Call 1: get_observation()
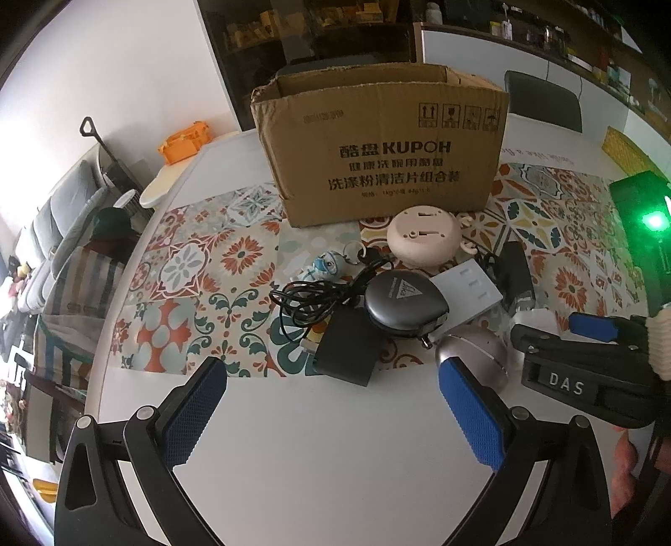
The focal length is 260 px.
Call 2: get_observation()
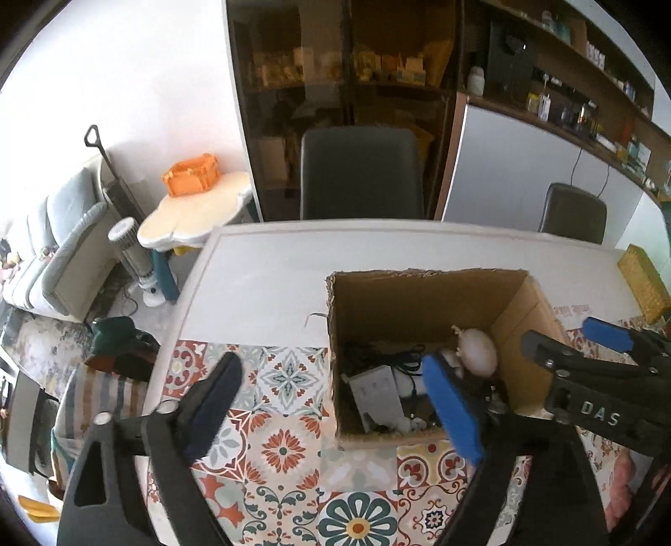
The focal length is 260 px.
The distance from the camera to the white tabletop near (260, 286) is 44 cm.
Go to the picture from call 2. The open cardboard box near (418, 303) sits 27 cm from the camera.
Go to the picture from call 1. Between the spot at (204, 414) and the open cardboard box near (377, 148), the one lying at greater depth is the open cardboard box near (377, 148).
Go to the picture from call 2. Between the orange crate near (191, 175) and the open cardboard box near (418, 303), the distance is 132 cm.
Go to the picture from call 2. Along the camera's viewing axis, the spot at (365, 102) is 86 cm out.
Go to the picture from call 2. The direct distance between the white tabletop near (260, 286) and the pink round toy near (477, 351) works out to 36 cm.
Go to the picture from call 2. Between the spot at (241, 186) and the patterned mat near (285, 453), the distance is 123 cm.
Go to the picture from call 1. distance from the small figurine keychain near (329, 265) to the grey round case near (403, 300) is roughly 8 cm
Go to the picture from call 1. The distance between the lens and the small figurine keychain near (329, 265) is 23 cm.
